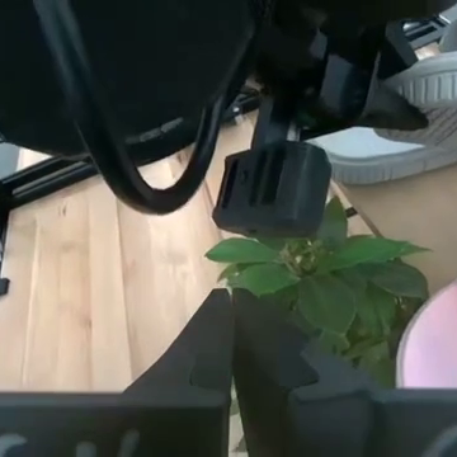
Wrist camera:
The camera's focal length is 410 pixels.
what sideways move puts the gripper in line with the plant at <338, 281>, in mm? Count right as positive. 71
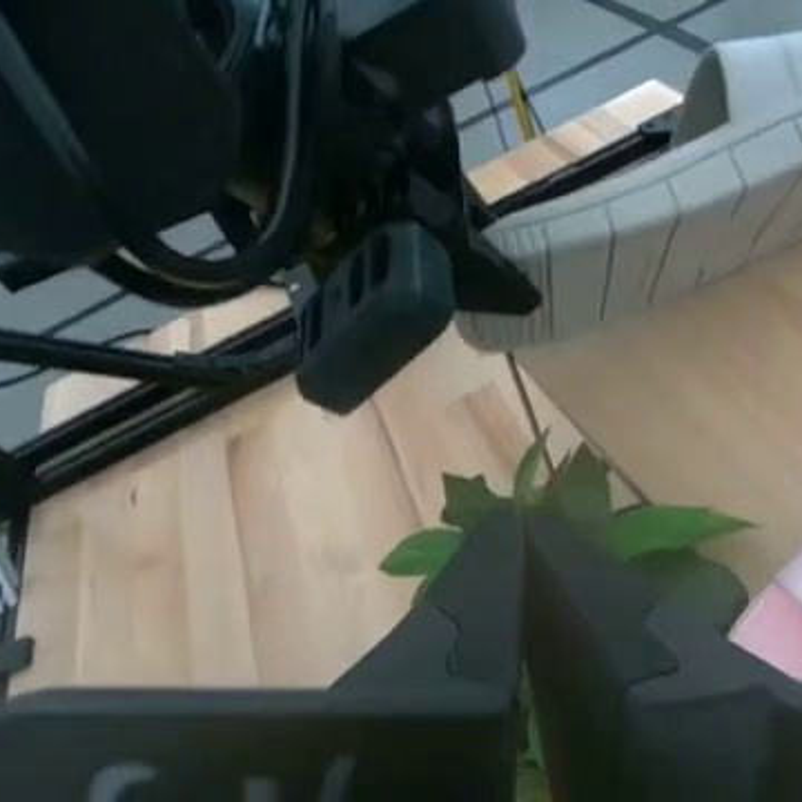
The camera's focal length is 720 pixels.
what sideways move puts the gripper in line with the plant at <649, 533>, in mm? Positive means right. 54
